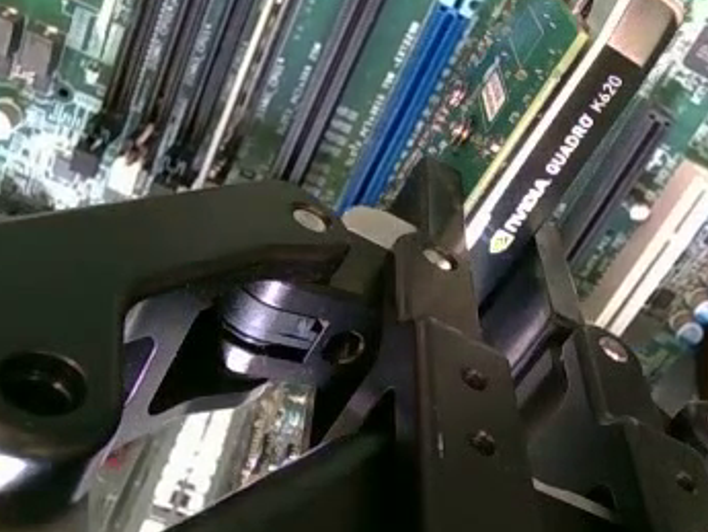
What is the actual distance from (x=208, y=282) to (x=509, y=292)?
0.060 m

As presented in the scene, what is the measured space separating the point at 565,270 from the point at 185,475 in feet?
0.429

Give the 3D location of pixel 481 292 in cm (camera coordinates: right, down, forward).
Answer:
(2.2, 0.5, 14.1)

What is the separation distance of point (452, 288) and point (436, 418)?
36 millimetres

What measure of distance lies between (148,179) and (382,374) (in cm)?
13.7

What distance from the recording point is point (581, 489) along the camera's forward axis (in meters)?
0.098

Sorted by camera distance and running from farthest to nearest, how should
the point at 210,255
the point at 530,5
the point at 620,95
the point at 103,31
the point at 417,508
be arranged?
1. the point at 103,31
2. the point at 530,5
3. the point at 620,95
4. the point at 210,255
5. the point at 417,508

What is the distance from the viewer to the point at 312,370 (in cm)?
11.3

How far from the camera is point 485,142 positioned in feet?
0.454

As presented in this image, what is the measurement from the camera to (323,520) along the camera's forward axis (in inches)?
2.92

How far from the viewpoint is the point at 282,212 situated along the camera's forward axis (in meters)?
0.110

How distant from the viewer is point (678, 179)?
0.697ft

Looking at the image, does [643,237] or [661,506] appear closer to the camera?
[661,506]

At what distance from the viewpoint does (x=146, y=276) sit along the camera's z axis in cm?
8.6

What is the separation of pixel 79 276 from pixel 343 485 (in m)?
0.033

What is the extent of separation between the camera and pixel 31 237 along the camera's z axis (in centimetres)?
8.3

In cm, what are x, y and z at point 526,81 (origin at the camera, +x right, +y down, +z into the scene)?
(2.9, -3.1, 13.2)

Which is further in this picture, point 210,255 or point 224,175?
point 224,175

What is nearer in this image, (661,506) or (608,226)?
(661,506)

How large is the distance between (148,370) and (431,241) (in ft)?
0.157

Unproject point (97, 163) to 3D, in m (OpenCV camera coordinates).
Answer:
(-0.068, -0.028, 0.225)

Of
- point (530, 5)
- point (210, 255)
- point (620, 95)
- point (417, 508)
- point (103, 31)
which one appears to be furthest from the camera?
point (103, 31)

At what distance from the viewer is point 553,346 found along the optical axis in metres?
0.133
